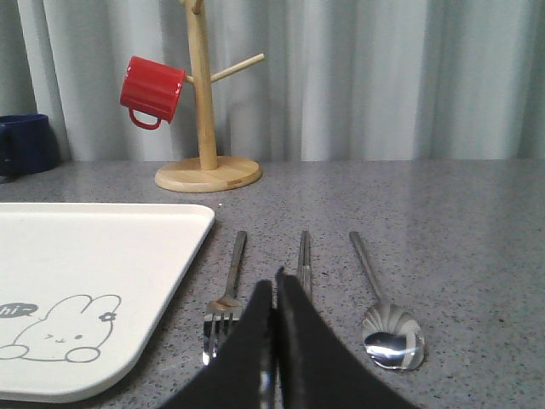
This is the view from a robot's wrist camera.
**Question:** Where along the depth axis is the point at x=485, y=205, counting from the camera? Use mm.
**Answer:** 474 mm

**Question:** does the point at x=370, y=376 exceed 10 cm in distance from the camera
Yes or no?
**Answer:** No

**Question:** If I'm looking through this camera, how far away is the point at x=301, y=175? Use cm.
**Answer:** 60.2 cm

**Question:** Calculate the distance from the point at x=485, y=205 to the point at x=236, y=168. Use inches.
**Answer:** 12.6 in

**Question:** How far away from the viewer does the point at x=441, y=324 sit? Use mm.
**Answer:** 280 mm

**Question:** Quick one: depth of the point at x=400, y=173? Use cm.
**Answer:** 59.7 cm

